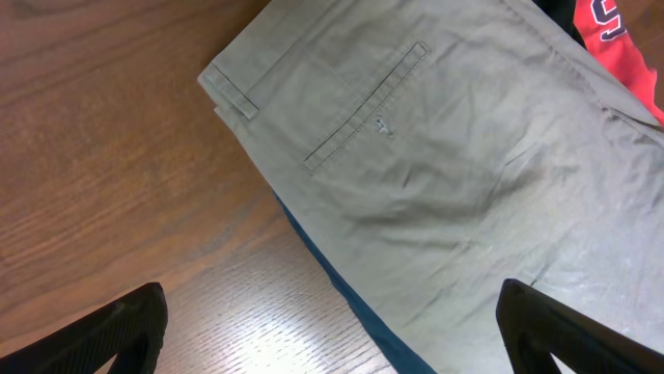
[INFO] nearest to gripper (the red garment seen at (598, 22) | the welt pocket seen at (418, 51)): the welt pocket
[INFO] wrist-cam gripper alignment to the dark blue garment seen at (399, 358): 6.5 centimeters right, then 20.3 centimeters down
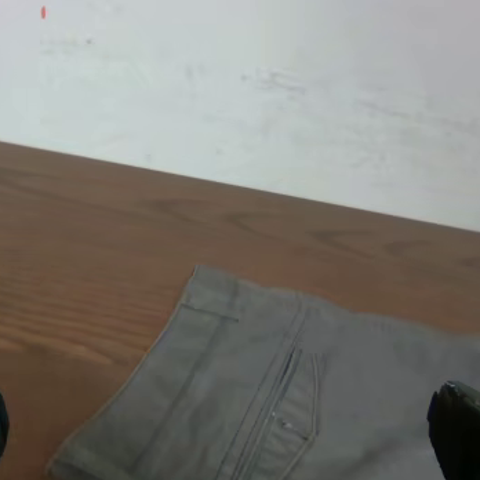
[INFO] wrist-cam gripper alignment to the stitched pocket: 4.6 centimeters right, then 16.8 centimeters down
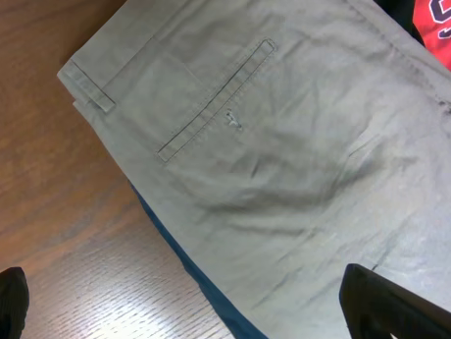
[INFO] wrist-cam gripper alignment to the welt pocket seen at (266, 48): 7.1 centimeters right, then 5.7 centimeters up
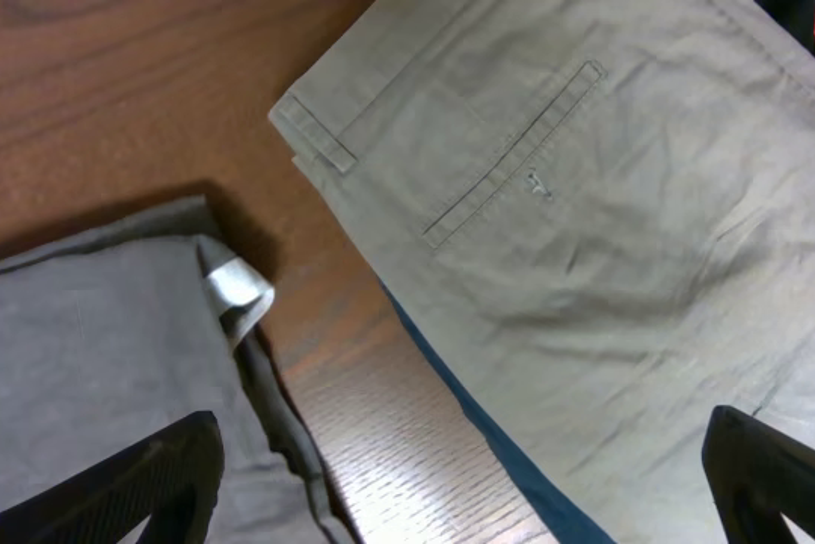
[INFO] wrist-cam gripper alignment to the welt pocket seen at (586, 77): 6.9 centimeters right, then 5.6 centimeters up
